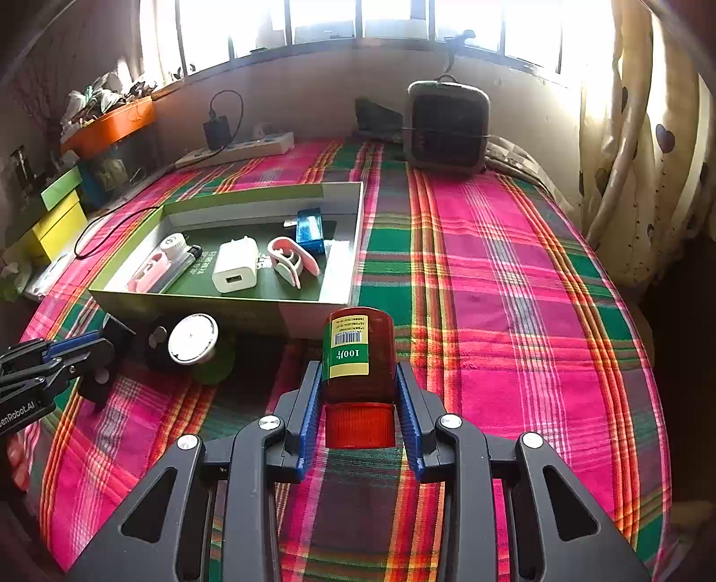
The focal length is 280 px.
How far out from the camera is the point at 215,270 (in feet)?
0.61

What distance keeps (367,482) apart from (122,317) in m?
0.24

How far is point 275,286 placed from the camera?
20.0 cm

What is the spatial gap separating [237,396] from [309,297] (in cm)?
8.4

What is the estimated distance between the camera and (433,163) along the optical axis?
33.5 cm

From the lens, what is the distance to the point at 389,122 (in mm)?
430

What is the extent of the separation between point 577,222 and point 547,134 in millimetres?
205

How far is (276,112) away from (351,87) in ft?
0.55

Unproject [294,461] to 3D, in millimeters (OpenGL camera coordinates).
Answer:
(-18, -46, -67)

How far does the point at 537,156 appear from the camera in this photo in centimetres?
43.3

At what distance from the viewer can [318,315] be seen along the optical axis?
150 millimetres

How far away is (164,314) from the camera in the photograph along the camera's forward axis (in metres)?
0.16

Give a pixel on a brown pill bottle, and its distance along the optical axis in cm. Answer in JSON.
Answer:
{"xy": [358, 354], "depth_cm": 10.1}

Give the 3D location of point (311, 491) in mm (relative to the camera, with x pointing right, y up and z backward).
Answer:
(-22, -92, -109)

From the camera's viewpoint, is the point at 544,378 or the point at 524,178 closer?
the point at 544,378

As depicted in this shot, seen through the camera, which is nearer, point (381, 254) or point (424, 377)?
point (424, 377)

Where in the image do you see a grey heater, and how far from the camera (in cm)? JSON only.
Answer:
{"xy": [445, 128], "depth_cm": 29.5}

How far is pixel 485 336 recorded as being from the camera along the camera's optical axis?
16.5 cm
